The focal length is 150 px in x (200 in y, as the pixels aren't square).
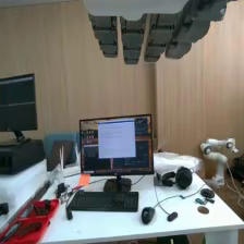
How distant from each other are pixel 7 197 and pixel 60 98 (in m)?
2.045

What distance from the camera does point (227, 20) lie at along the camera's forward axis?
259.1 cm

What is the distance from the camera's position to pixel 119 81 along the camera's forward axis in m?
2.803

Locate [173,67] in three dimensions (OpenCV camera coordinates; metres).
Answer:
(0.868, -0.697, 2.576)

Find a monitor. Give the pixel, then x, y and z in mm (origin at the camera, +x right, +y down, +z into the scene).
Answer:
(116, 146), at (-47, 137, 1089)

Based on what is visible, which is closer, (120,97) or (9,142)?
(9,142)

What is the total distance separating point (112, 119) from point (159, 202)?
52.5cm

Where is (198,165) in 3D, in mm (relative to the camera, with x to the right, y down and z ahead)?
(599, 268, 1182)

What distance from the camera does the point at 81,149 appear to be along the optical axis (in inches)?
44.32

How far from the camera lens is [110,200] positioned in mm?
946

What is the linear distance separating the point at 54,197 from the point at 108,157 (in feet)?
1.430

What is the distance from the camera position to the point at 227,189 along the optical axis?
2498 mm

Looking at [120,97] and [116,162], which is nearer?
[116,162]

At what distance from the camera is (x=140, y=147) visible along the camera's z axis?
106.7 centimetres

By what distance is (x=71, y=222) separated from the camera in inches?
32.45

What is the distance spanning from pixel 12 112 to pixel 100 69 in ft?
5.943

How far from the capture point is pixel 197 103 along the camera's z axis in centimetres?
262.6

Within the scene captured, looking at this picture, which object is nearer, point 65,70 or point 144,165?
point 144,165
